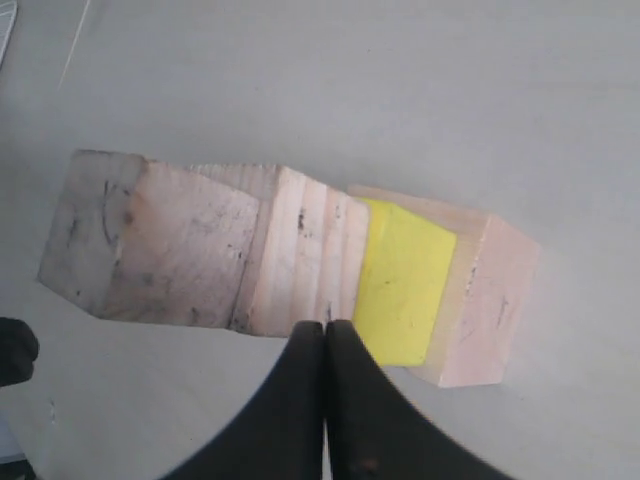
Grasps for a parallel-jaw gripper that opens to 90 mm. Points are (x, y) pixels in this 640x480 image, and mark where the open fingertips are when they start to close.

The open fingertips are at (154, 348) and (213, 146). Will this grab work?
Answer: Yes

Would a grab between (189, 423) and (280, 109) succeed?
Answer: Yes

